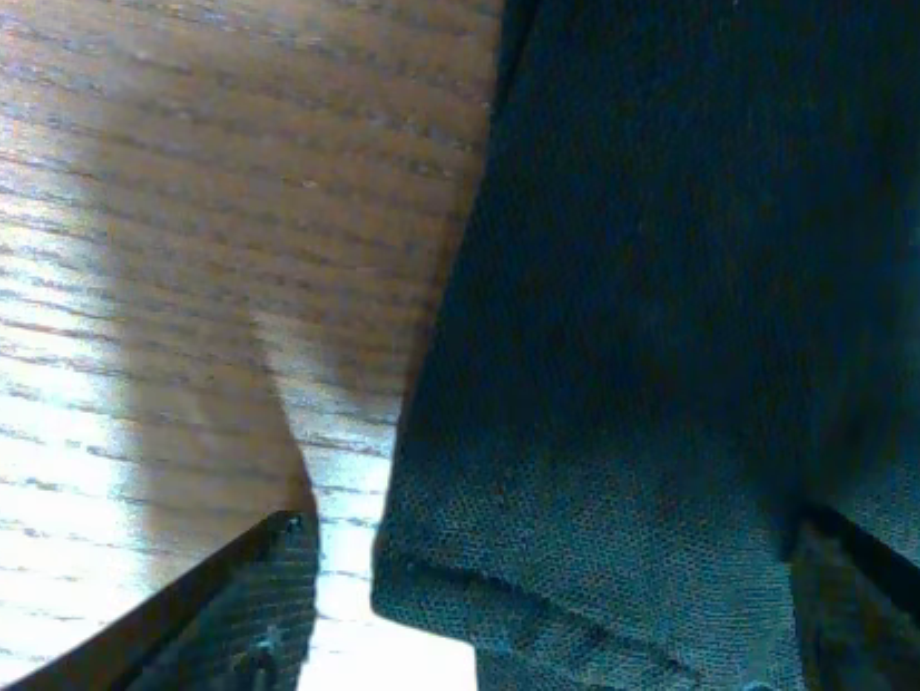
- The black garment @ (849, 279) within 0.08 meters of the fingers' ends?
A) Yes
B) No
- A
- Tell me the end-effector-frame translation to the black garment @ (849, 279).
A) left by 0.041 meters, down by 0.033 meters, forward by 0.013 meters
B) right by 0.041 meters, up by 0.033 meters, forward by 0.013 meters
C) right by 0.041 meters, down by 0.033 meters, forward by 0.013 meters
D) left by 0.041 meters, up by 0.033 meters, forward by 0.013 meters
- B
